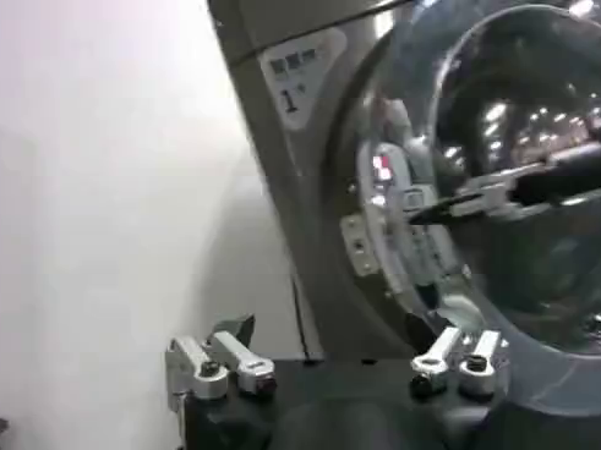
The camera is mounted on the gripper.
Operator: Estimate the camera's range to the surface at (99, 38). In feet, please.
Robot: Close to 4.5 ft.
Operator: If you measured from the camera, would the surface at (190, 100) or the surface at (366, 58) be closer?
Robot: Going with the surface at (366, 58).
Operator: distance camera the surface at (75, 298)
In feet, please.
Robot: Somewhere near 4.3 ft.
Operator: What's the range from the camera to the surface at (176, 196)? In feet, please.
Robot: 4.5 ft, roughly.
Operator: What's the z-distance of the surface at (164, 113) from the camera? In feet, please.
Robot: Maybe 4.5 ft.
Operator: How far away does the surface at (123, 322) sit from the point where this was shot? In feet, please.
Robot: 4.3 ft.
